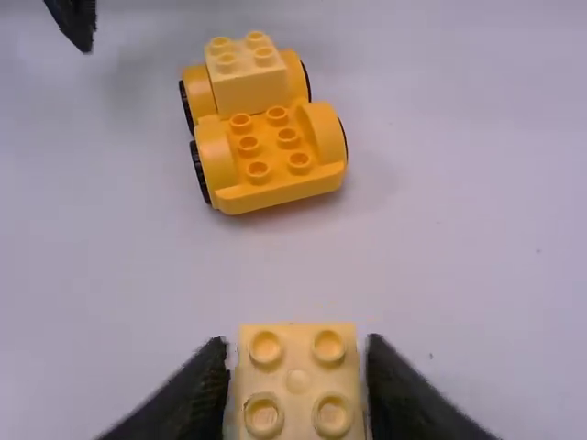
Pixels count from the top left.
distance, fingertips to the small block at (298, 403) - 11 millimeters
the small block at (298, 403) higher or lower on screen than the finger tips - lower
